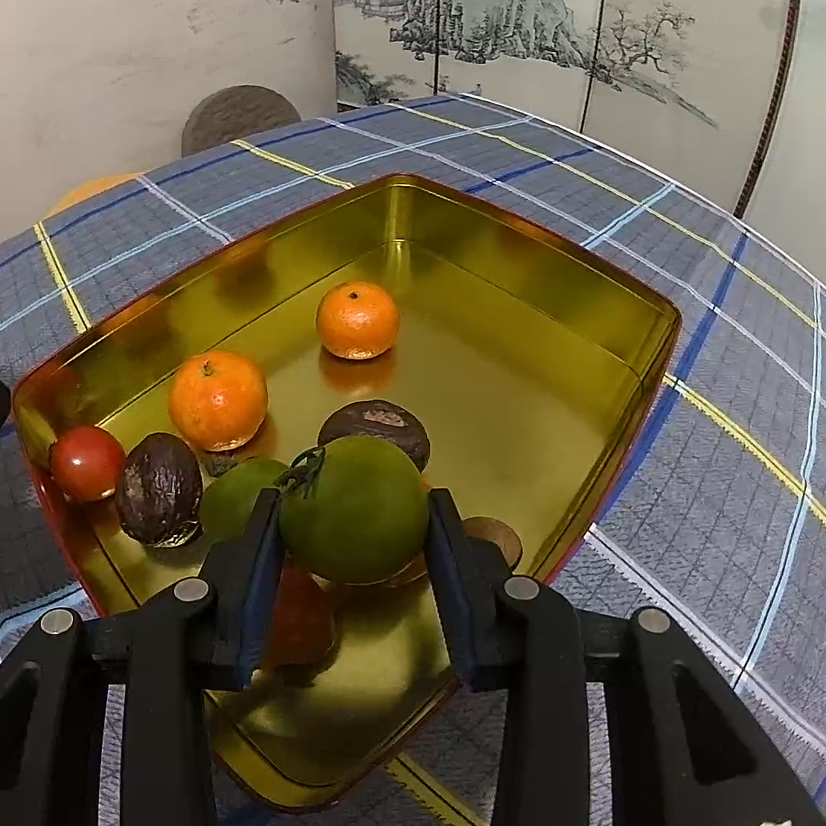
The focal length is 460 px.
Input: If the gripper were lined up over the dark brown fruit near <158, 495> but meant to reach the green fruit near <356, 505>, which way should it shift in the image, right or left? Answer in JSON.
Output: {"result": "right"}
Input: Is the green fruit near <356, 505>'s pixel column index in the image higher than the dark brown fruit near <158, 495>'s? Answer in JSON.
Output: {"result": "yes"}
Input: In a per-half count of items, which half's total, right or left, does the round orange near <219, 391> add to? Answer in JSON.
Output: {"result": "left"}
